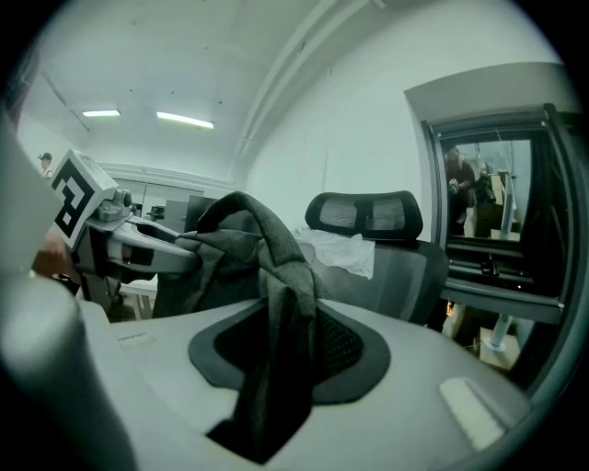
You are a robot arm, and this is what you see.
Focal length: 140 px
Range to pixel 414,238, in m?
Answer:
Depth: 0.322 meters.
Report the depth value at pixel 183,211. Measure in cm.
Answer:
I'd estimate 119.0 centimeters.
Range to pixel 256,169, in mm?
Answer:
Looks like 2892 millimeters.
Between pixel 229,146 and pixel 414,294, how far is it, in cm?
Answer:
Straight line: 457.0 centimeters.
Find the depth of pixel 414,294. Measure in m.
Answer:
Close to 0.311 meters.
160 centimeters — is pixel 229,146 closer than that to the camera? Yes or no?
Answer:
no
